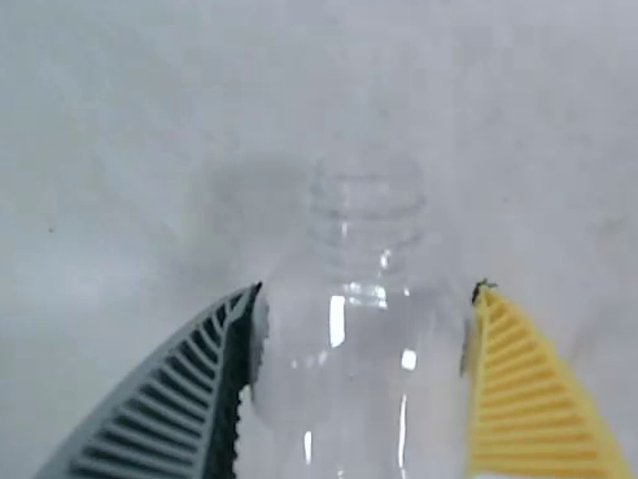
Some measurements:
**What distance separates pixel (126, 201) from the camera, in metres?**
0.127 m

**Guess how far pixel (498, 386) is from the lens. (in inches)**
3.9 in

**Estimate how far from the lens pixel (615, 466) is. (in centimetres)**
8.3 cm

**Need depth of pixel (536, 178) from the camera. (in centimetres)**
12.0 cm

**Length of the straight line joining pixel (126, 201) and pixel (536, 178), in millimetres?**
87 mm

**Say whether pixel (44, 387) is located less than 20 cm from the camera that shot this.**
yep

